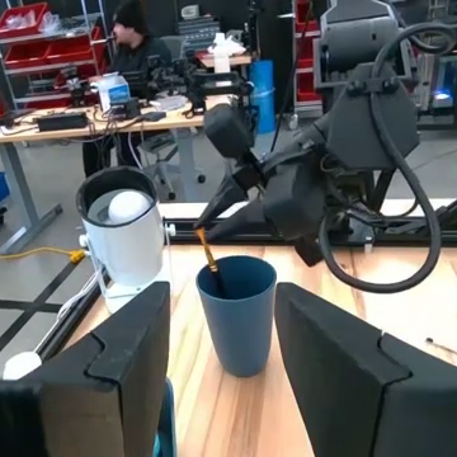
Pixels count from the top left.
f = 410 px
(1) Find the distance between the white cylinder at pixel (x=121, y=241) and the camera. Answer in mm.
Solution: 523 mm
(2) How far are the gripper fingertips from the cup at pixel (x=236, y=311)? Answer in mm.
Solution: 314 mm
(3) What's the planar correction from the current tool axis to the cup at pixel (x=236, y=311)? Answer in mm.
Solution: 39 mm to the right / 162 mm down
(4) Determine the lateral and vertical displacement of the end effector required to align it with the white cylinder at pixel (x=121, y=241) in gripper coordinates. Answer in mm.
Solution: 96 mm to the left / 135 mm down
